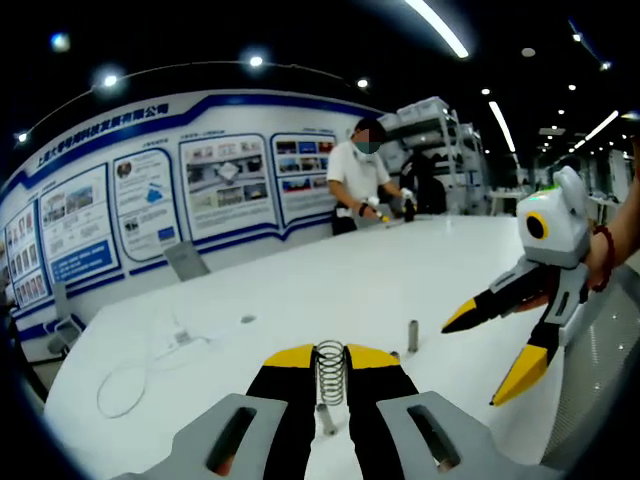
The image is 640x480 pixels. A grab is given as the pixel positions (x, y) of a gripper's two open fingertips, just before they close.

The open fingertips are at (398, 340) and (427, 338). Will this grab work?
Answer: Yes

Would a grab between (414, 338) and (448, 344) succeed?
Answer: No

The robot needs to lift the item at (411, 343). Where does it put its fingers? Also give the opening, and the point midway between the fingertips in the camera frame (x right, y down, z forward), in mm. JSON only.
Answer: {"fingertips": [[396, 335], [430, 340]], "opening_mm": 54, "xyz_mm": [132, 141, 281]}

